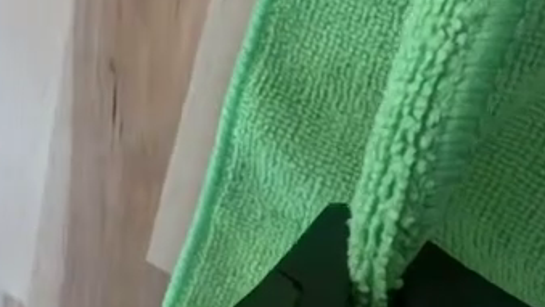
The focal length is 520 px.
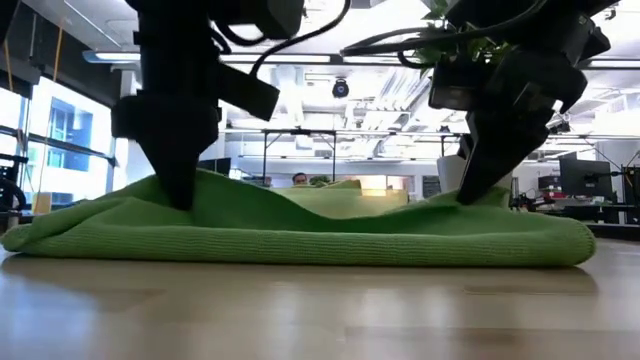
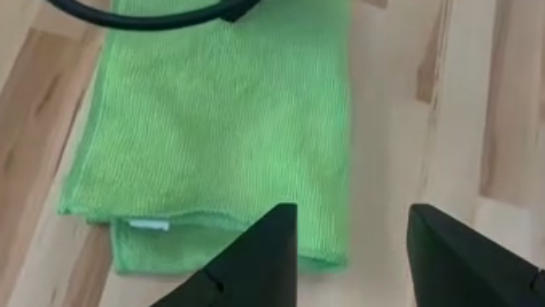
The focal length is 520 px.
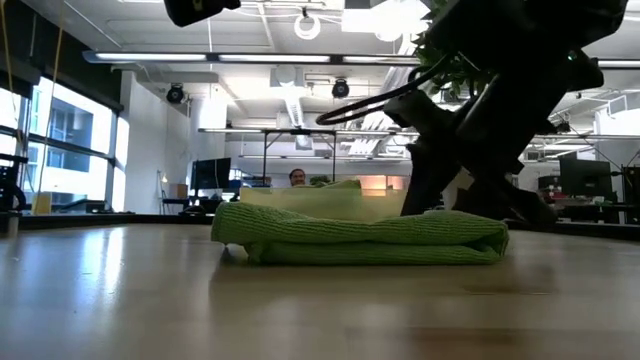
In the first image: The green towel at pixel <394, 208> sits 8cm from the camera.
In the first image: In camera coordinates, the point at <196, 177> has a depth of 17cm.
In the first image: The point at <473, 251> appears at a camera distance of 12cm.
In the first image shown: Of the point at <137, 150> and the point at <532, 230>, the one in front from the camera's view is the point at <532, 230>.
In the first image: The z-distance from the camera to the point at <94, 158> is 18cm.
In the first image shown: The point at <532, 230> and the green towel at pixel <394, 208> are 6cm apart.
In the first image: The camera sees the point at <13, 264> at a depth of 21cm.
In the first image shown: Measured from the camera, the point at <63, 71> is 17cm away.
